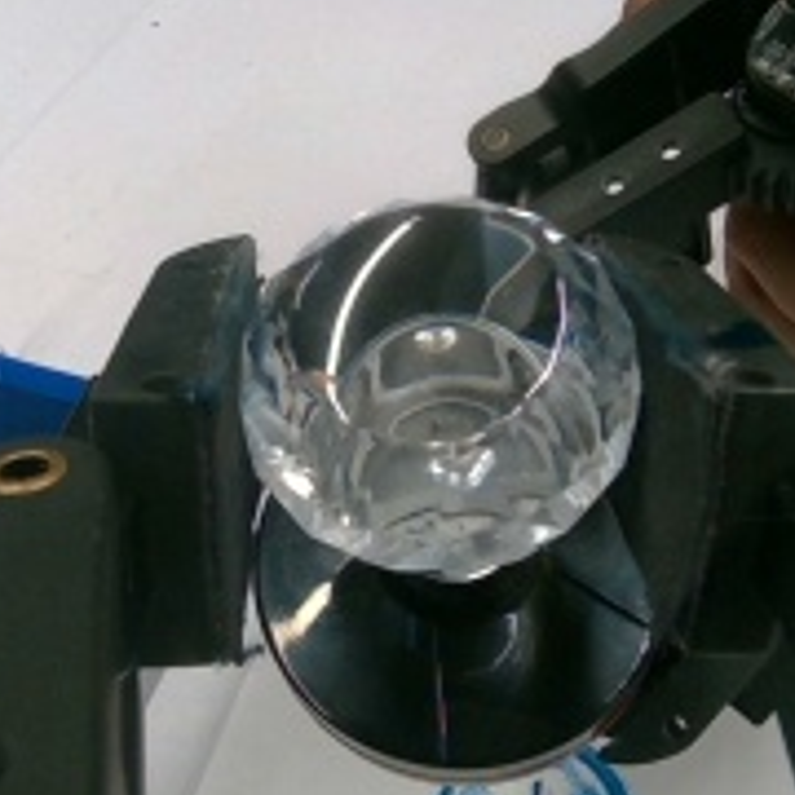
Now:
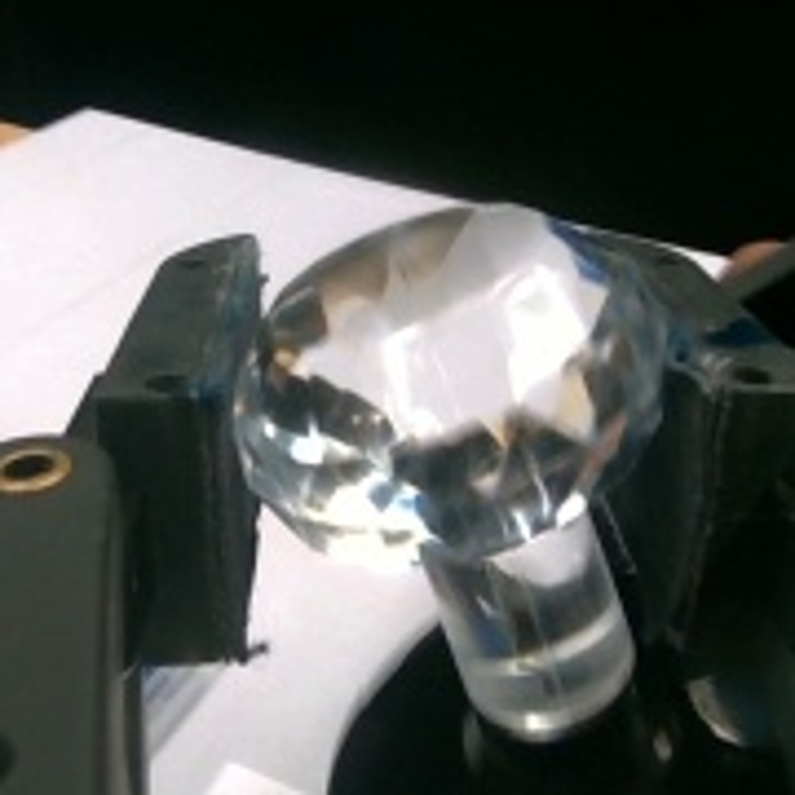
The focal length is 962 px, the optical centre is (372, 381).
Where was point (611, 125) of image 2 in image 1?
out of view
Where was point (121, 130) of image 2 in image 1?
out of view
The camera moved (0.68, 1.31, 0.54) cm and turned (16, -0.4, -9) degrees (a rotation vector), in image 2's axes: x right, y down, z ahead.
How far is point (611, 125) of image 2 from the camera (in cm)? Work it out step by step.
Match in image 1: out of view, so can't triangulate
Depth by eye ≈ 77.8 cm
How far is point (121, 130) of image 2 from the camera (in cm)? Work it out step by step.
Match in image 1: out of view, so can't triangulate
Depth by eye ≈ 58.1 cm
